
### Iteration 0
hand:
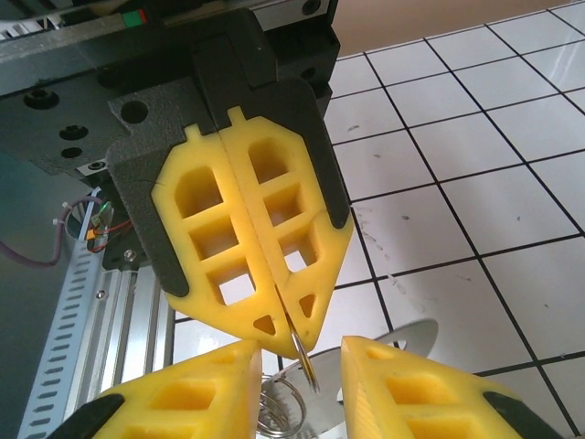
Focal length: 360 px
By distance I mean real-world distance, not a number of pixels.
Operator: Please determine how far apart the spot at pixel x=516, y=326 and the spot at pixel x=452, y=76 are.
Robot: Roughly 37 centimetres.
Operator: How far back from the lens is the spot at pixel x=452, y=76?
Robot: Roughly 51 centimetres.
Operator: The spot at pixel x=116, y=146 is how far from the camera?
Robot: Roughly 8 centimetres.

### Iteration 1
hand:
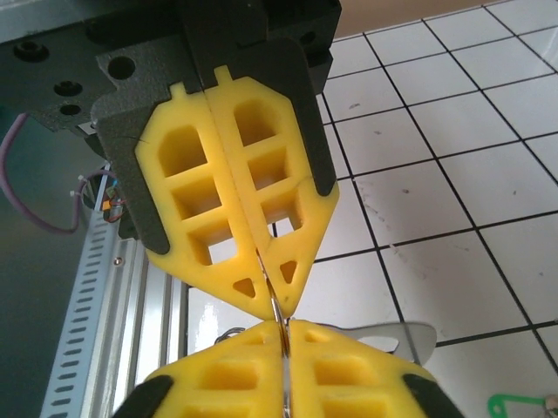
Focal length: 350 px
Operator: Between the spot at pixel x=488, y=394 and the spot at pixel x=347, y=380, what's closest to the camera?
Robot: The spot at pixel x=347, y=380.
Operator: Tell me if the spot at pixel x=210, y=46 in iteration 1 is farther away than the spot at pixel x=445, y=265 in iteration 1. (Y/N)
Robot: N.
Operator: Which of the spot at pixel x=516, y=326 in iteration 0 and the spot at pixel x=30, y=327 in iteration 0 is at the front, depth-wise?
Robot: The spot at pixel x=516, y=326 in iteration 0.
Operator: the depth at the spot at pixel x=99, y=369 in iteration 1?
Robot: Roughly 32 centimetres.
